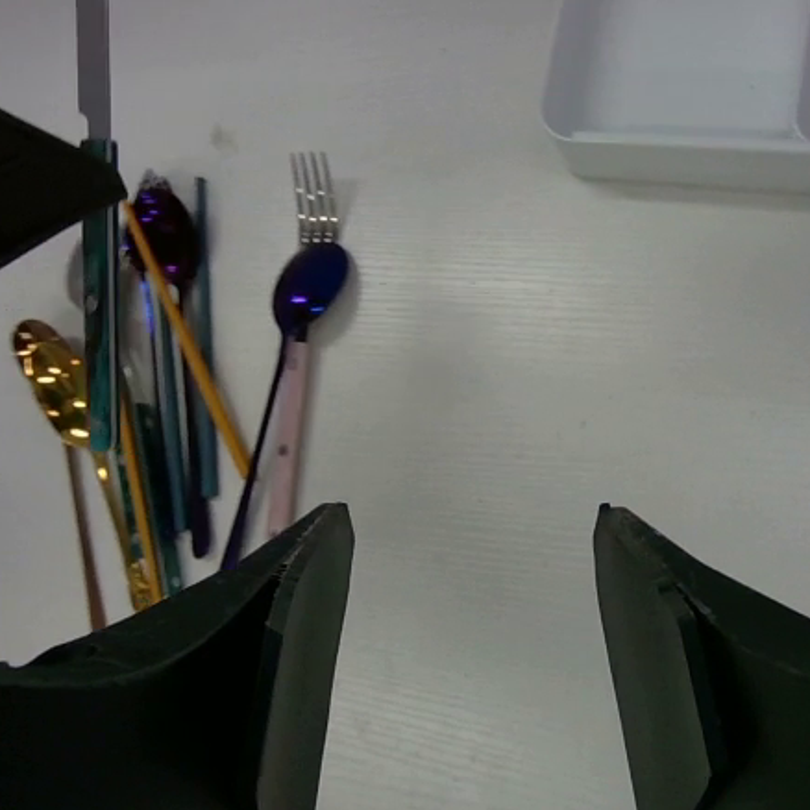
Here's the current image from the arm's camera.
- If the camera pans right, does the teal-handled knife located at (98,228) leave the frame earlier or later than whatever is at the centre right now?
- earlier
- Suppose a toy car drives from the white tray located at (777,84) straight to the photo's right side. Does it have to cross the middle of the photo?
- no
